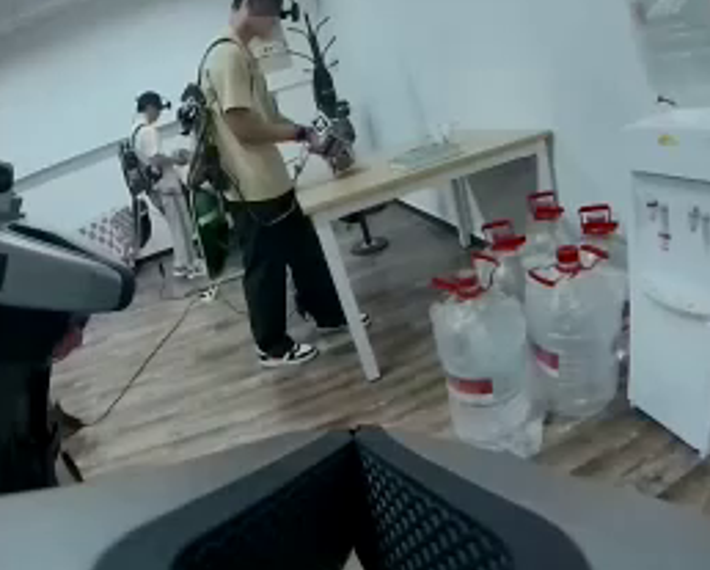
the dispenser @ (x=705, y=260) observed depth = 74.9 cm
the point at (x=675, y=441) depth (from camera) = 97.4 cm
the point at (x=543, y=9) to the dispenser @ (x=705, y=260) dist = 105.3 cm
